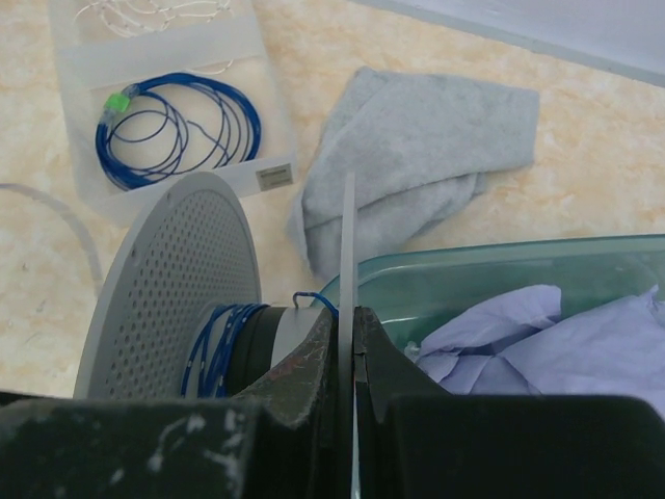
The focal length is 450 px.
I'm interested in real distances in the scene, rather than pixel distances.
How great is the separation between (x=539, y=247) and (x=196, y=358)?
0.830 ft

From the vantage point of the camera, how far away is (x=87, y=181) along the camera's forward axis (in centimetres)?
38.6

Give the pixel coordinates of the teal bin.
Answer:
(567, 255)

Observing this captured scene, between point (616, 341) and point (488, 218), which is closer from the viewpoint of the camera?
point (616, 341)

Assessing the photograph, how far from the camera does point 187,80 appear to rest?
43.9 cm

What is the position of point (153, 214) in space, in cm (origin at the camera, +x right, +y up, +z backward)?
(-5.7, 1.1, -14.6)

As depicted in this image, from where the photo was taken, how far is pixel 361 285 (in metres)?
0.308

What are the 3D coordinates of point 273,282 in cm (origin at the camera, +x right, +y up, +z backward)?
(-5.0, -2.8, -39.2)

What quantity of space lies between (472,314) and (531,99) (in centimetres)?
25.1

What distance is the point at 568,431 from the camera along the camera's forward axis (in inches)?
1.23

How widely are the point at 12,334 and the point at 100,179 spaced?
143 mm

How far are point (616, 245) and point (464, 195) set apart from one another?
0.123 meters

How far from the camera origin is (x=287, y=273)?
0.395 meters

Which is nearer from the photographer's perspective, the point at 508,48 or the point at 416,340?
the point at 416,340

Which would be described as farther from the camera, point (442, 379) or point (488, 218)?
point (488, 218)

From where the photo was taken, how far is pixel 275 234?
1.331 ft

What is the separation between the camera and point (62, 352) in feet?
1.226

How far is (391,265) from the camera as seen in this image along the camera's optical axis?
0.310 m
